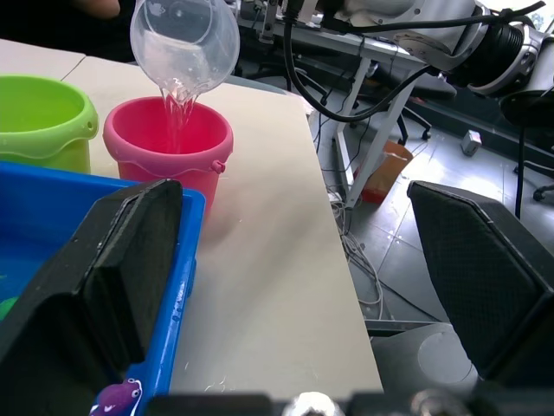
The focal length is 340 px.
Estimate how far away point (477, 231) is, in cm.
6.9
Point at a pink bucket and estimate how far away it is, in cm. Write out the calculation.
Location: (135, 127)
Edges: (106, 118), (225, 167)
Size in pixels = √((225 − 106)² + (167 − 118)²) = 129 px
True size ≈ 10.8 cm
Distance from the camera = focal length × true size / size in pixels = 340 × 10.8 / 129 = 28.5 cm
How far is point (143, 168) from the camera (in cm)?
26.4
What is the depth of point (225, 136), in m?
0.308
